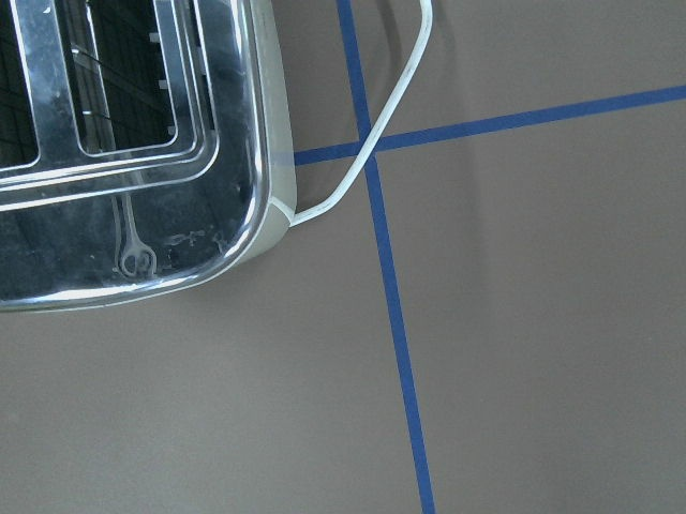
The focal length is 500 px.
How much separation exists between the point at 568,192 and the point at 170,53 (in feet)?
0.989

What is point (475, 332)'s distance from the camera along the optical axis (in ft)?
1.262

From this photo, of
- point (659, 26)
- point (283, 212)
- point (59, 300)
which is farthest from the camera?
point (659, 26)

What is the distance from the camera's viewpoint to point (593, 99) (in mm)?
368

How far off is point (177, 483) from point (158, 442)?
0.037 meters

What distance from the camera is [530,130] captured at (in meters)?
0.370

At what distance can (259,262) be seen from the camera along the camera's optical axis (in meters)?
0.377

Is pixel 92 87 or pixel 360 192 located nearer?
pixel 92 87

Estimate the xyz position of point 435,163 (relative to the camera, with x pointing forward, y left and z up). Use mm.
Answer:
(371, -69, 72)

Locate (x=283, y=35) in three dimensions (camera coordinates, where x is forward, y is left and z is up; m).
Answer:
(0.359, 0.043, 0.161)

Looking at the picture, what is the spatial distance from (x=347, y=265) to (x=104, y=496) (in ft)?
0.875

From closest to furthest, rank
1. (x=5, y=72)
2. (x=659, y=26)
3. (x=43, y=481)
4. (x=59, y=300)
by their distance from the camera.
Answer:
(x=59, y=300)
(x=5, y=72)
(x=659, y=26)
(x=43, y=481)

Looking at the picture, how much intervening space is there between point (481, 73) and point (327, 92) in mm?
114

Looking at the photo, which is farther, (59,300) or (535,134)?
(535,134)

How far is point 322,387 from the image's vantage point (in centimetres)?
38.7

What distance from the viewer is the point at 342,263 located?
378mm

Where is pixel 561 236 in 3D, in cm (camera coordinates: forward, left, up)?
(37.8, -16.6, 1.7)

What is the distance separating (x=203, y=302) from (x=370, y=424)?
16.1cm

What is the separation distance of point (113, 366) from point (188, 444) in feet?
0.276

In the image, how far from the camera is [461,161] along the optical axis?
0.371 m

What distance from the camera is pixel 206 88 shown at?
0.189m

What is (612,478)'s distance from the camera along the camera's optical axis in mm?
399

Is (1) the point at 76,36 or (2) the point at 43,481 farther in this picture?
(2) the point at 43,481
